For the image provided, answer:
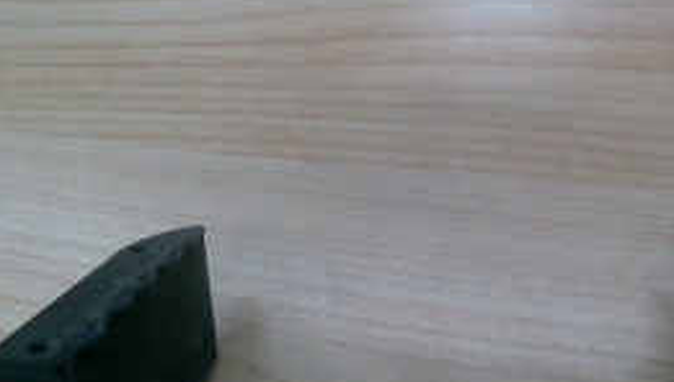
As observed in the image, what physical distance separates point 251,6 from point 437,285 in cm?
8.6

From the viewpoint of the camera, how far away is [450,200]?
0.365 ft

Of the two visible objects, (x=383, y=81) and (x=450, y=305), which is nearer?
(x=450, y=305)

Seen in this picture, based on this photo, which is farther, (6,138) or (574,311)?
(6,138)

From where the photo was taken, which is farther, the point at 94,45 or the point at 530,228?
the point at 94,45

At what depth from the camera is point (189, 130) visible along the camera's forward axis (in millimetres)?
128

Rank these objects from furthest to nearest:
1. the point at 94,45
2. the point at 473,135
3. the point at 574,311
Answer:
the point at 94,45 → the point at 473,135 → the point at 574,311

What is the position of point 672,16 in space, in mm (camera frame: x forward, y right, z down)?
(130, 83, -43)

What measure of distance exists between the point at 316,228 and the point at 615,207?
0.06m

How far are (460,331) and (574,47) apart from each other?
0.246 feet

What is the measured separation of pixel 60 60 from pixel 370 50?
0.238 ft

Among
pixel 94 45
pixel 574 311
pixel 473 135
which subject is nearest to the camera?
pixel 574 311

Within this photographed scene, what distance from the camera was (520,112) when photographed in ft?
0.40

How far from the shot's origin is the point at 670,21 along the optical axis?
12.9cm

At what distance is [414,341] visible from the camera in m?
0.10

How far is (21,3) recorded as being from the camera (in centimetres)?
15.4

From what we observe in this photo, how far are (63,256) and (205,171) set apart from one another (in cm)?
3.1

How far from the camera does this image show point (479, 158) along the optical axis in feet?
0.38

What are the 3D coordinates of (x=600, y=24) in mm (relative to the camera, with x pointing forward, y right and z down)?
(131, 64, -41)

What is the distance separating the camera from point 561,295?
98 millimetres

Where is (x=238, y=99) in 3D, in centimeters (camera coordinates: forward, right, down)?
(13.1, -2.1, -2.0)

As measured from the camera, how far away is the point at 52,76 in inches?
5.52
